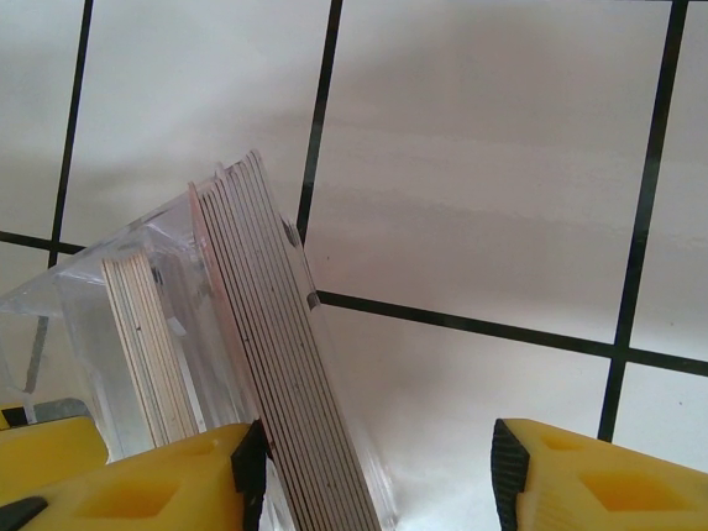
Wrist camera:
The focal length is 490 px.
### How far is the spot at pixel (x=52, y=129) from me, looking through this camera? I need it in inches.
7.5 inches

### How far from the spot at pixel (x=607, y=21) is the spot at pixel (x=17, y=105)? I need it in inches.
8.4 inches

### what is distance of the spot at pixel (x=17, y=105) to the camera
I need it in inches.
7.7 inches

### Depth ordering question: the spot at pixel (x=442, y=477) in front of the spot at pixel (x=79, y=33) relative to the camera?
Yes

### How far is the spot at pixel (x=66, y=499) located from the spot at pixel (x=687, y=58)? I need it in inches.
6.7 inches

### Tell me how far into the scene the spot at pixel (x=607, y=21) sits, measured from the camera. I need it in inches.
5.3 inches

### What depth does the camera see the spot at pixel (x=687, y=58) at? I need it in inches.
5.1 inches

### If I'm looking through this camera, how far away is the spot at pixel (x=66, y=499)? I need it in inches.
2.6 inches

